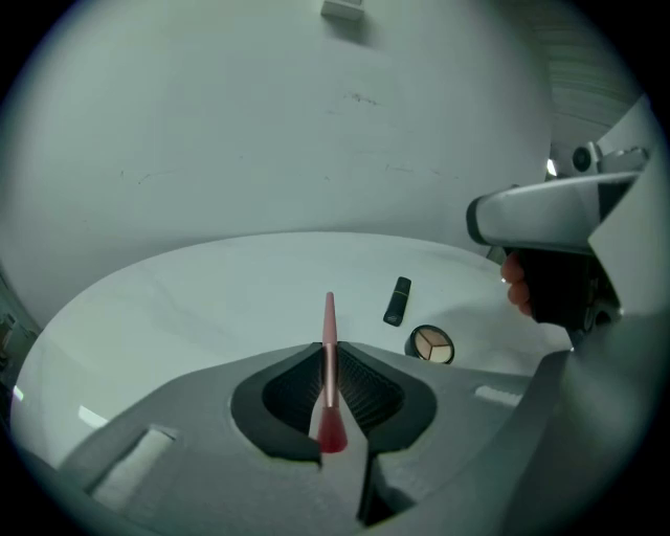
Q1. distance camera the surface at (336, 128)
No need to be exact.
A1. Maybe 27cm.

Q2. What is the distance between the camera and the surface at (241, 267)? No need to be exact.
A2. About 26cm from the camera.

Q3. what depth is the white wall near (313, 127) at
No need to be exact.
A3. I'd estimate 26cm.

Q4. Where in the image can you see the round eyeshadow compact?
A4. (431, 345)

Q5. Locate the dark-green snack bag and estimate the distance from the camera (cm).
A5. This image doesn't seem to have a dark-green snack bag in it.

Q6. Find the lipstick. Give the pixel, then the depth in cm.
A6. (398, 302), 18cm

